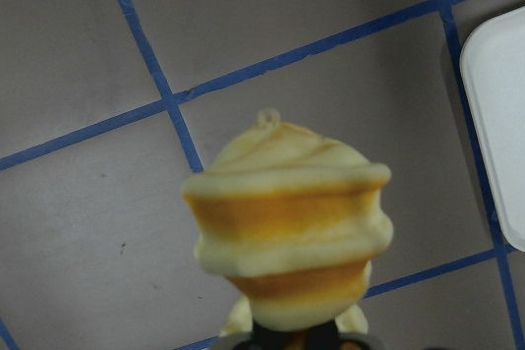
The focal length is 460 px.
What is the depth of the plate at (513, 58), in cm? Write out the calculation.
Real size ≈ 21.0 cm
Opposite edges: (513, 11), (513, 245)
Size in the image = 245 - 11 = 234 px
Distance from the camera = focal length * real size / size in the image = 460 * 21.0 / 234 = 41.3 cm
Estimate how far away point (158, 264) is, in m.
0.432
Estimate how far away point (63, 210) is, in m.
0.412
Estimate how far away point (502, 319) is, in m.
0.460
